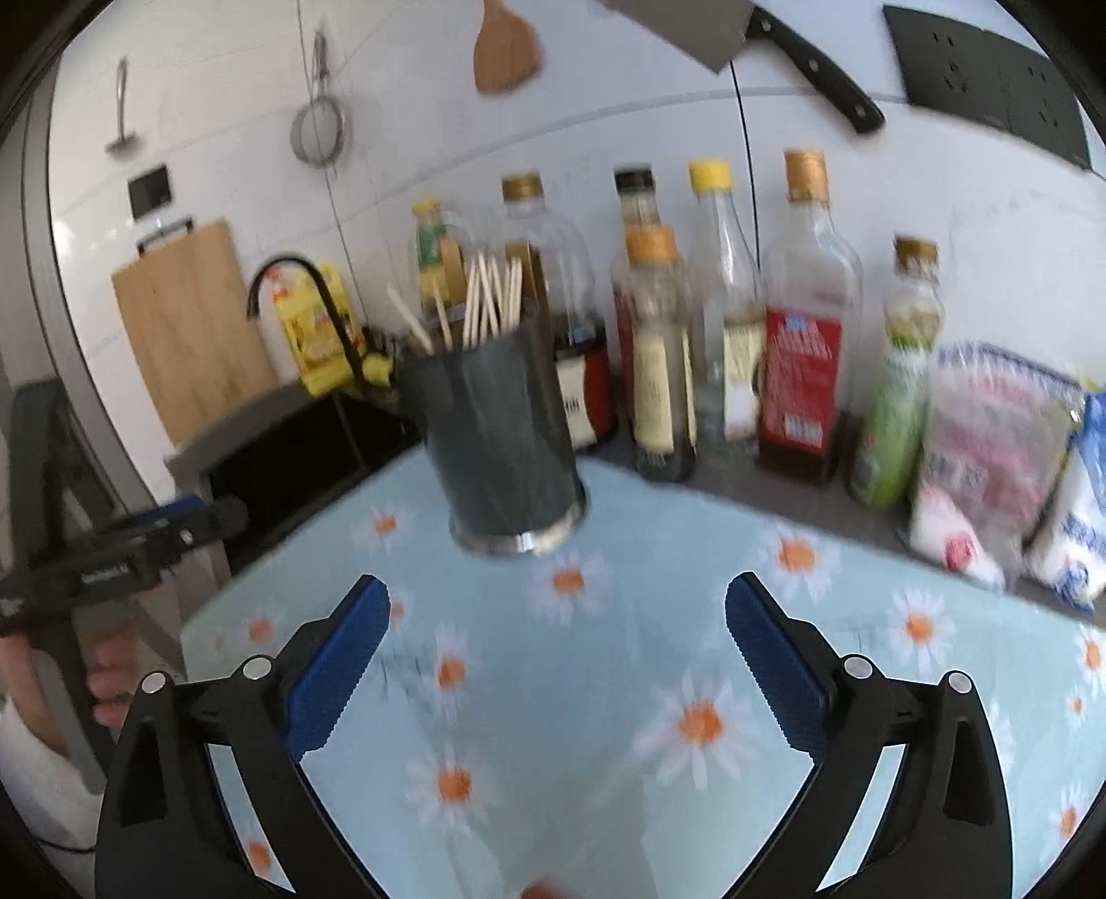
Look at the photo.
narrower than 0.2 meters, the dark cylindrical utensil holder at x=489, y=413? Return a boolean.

true

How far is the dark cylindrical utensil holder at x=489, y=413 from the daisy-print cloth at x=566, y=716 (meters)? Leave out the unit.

0.180

